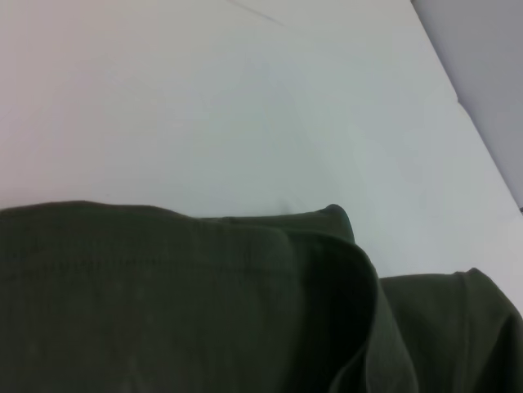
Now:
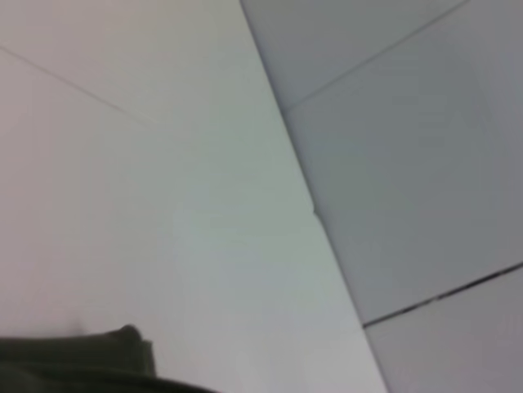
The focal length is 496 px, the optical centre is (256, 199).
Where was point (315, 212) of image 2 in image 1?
[459, 101]
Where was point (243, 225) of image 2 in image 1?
[393, 120]
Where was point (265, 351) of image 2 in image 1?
[431, 235]
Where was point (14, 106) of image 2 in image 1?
[197, 30]
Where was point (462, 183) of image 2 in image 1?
out of view
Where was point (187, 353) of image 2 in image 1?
[366, 235]
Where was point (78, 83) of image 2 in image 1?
[236, 0]
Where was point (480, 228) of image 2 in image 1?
out of view
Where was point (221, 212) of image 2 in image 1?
[372, 109]
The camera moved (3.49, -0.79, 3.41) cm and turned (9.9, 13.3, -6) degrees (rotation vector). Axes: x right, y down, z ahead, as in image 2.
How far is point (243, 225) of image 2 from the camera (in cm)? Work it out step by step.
Match in image 1: (393, 120)
Lens distortion: small
With the camera's turn undone = (393, 120) rotated by (-9.9, -13.3, 6) degrees = (276, 216)
Disparity in x = 276 − 243 = 33 px
Pixels from centre = 276 − 256 = 20 px
Depth = (focal length × move right − pixels from centre × move ahead) ÷ disparity = (496 × 3.49 − 20 × 3.41) ÷ 33 = (1731.04 − 68.2) ÷ 33 = 1662.84 ÷ 33 = 50.4 cm
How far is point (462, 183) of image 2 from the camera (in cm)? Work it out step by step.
Match in image 1: out of view, so can't triangulate
Estimated depth ≈ 70.7 cm
